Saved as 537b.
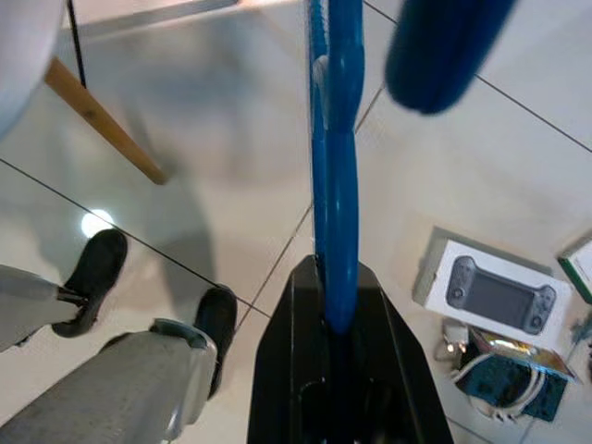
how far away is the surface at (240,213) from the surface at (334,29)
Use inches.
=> 22.9 inches.
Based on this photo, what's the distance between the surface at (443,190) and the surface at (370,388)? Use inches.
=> 25.3 inches.
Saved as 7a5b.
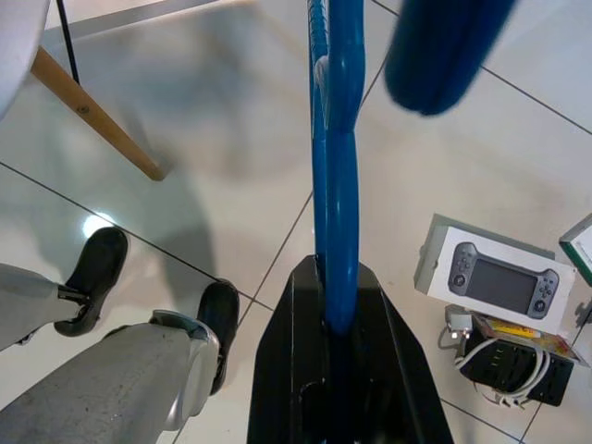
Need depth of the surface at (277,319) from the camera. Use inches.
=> 2.9 inches.
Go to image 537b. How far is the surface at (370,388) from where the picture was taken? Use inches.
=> 2.5 inches.
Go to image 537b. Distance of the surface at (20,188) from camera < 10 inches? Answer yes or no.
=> No.
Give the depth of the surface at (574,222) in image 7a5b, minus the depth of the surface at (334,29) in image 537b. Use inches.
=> 24.1 inches.
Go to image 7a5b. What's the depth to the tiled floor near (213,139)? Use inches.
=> 24.6 inches.
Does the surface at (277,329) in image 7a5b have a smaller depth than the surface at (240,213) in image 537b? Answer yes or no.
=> Yes.
